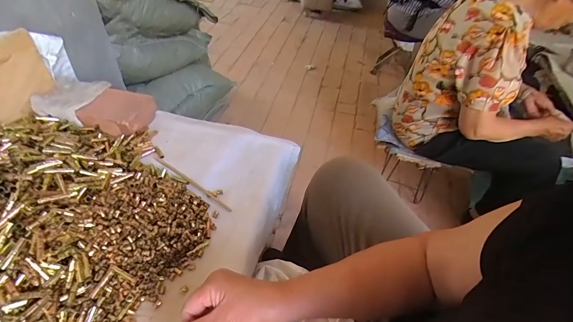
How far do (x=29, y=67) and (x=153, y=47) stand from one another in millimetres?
427

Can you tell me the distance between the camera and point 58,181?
0.471 metres

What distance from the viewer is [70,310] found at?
40.9 cm

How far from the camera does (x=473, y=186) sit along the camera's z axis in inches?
48.14

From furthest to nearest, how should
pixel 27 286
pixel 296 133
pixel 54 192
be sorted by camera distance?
pixel 296 133
pixel 54 192
pixel 27 286

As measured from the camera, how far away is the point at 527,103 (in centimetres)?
98.3

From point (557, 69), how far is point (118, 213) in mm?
1460

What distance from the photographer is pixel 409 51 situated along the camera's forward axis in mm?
1817

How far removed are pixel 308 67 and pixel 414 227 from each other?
4.885 ft

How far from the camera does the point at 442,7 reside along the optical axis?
1495mm

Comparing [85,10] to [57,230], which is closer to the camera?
[57,230]

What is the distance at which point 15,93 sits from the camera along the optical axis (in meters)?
0.614

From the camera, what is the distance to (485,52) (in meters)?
0.781

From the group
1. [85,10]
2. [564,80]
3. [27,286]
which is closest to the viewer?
[27,286]

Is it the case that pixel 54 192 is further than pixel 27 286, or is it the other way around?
pixel 54 192

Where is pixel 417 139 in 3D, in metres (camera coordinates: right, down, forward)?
(0.446, -0.073, 1.034)

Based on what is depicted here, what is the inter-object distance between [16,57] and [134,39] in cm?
36.3

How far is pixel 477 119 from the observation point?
84.8 centimetres

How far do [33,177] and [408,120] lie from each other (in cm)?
99.1

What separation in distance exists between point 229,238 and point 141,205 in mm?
153

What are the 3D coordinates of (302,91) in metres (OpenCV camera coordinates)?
(0.091, -0.384, 1.684)

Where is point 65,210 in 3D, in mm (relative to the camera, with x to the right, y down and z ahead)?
(-328, 74, 449)

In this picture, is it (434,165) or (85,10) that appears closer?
(85,10)
